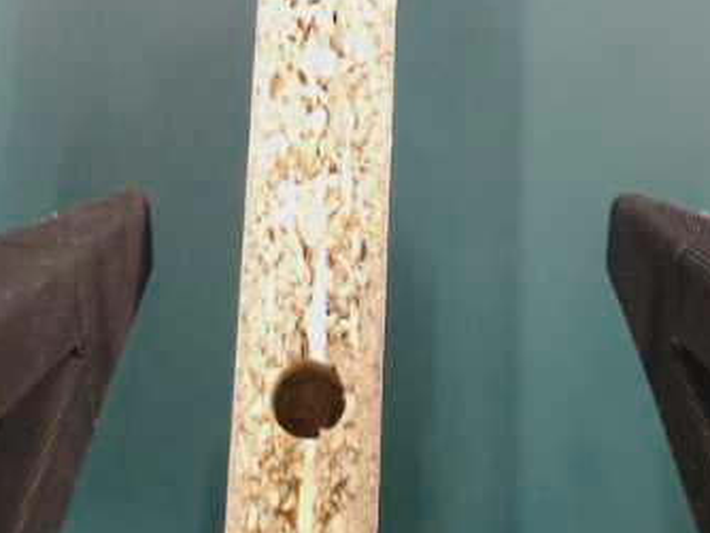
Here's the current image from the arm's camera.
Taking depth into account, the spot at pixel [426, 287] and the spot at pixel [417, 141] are 0.02m apart.
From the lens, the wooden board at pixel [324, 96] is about 0.14m away.
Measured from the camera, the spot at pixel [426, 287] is 0.19m away.
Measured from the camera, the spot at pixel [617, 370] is 0.19m away.
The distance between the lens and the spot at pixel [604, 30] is 0.19m.
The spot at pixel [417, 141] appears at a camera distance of 0.19m.
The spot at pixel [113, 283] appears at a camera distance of 0.15m.
